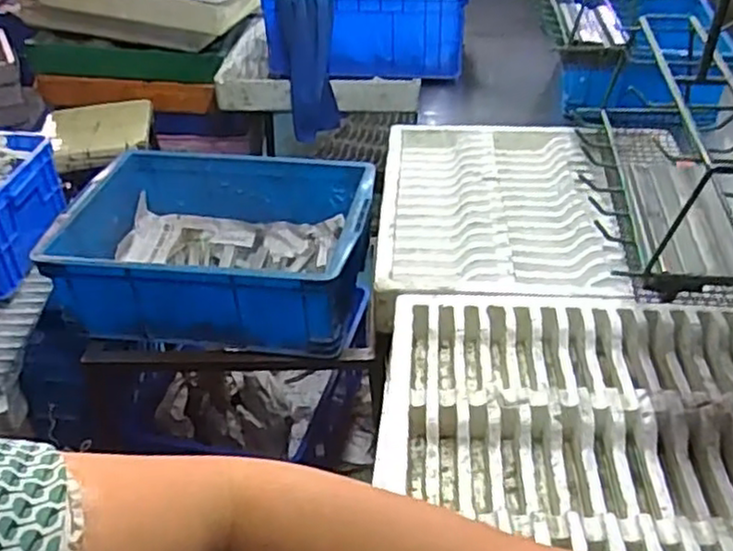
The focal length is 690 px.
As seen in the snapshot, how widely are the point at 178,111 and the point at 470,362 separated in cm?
133.8

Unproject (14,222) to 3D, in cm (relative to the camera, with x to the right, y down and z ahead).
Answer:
(-70.6, -10.6, 139.2)

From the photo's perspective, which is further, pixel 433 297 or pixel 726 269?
pixel 433 297

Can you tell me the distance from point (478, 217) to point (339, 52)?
30.59 inches

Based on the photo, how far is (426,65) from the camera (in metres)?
1.716

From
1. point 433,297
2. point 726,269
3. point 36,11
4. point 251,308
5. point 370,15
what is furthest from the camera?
point 36,11

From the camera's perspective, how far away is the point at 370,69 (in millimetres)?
1727

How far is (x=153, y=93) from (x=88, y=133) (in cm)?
25.5

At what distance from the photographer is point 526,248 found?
108.6cm

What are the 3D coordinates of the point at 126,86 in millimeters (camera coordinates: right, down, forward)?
(-641, -503, 1850)

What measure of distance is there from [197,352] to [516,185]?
610 mm

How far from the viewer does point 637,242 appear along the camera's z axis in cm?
66.6

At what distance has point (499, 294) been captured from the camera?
3.126ft

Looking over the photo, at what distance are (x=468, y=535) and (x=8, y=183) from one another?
1328 millimetres

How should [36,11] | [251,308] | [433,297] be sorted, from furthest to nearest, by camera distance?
[36,11]
[251,308]
[433,297]

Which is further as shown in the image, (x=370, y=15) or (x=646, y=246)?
(x=370, y=15)

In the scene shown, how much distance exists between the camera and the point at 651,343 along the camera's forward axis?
35.07 inches

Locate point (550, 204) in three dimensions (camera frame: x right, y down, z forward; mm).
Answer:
(308, -118, 1162)

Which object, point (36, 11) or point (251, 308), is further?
point (36, 11)

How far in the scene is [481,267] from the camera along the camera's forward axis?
3.325 ft

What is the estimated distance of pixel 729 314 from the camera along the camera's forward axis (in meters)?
0.910

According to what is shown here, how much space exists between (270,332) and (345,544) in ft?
2.629

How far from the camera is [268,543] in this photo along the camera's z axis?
0.927 ft
